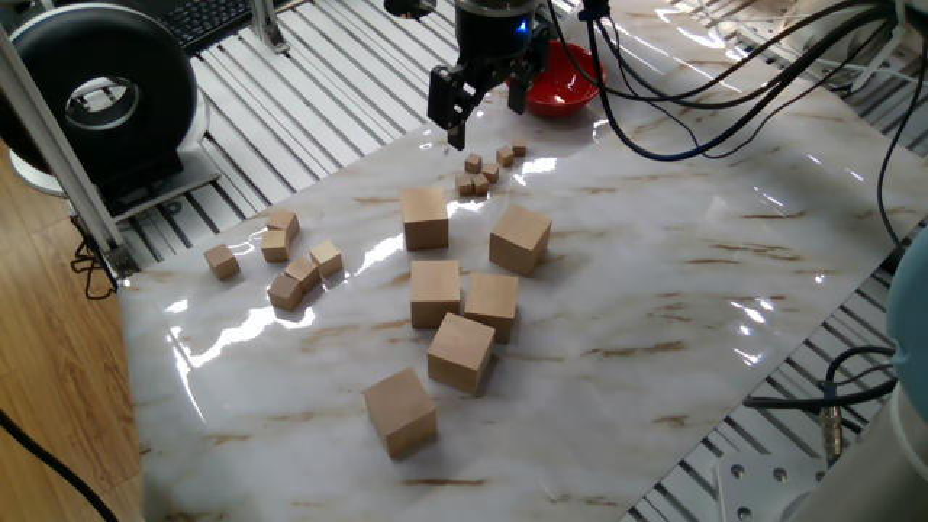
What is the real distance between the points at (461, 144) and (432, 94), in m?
0.072
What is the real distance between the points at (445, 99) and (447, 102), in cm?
0.4
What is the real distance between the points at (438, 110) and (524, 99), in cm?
11.6
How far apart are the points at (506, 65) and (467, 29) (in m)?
0.074
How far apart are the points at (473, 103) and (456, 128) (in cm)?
3.5
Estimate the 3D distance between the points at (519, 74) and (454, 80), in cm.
9.1
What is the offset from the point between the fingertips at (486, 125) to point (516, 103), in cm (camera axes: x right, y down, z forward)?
3.4, -2.6, 0.8
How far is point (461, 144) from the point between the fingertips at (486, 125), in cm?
4.8
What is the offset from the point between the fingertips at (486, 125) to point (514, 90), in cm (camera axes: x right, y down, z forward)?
3.0, -3.8, 0.0
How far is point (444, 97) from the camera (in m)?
0.647
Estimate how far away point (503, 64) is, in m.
0.674
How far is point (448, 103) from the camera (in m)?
0.653
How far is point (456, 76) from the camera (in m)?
0.635
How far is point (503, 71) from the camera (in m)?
0.682
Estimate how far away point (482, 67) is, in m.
0.654
